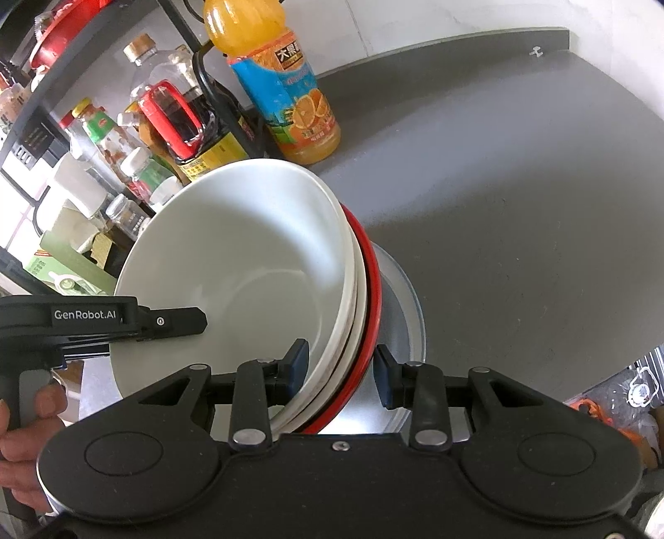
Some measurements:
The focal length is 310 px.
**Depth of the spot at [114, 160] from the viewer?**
Roughly 33.0 centimeters from the viewpoint.

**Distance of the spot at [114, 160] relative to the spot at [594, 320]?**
They're about 58.2 centimeters apart.

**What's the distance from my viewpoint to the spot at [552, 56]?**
The camera is 36.3 centimeters from the spot at [552, 56].

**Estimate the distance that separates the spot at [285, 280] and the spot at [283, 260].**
Roughly 1.3 centimeters.

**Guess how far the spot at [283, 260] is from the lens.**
19.5 centimeters from the camera.

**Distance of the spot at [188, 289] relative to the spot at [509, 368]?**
Best guess: 23.5 centimeters.

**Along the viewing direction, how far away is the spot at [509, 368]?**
I'd say 19.7 centimeters.

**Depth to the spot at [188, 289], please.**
The camera is 18.9 centimeters from the spot at [188, 289].

